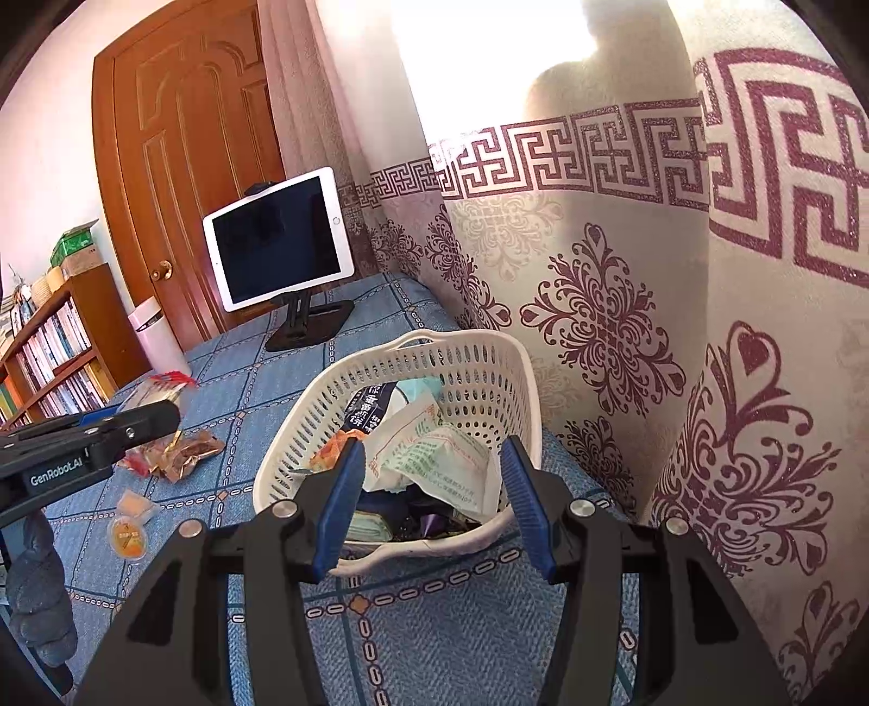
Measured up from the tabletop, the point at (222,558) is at 133mm.
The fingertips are 94mm off the tabletop.
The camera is 193mm above the tabletop.
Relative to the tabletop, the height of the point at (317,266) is 99mm.
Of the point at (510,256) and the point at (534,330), the point at (534,330) is lower.
